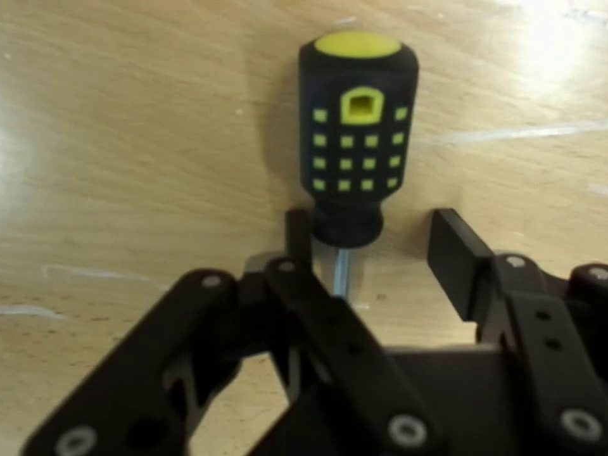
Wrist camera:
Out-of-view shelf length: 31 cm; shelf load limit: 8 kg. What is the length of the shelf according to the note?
31 cm
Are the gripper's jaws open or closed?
The gripper's jaws are open.
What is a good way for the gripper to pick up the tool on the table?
Close the jaws firmly around its thick handle and lift it straight up.
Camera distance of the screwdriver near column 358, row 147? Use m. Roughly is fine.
0.13 m.
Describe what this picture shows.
A black and yellow screwdriver lies on a scratched wooden surface, with a black robotic gripper reaching in from the bottom of the view.
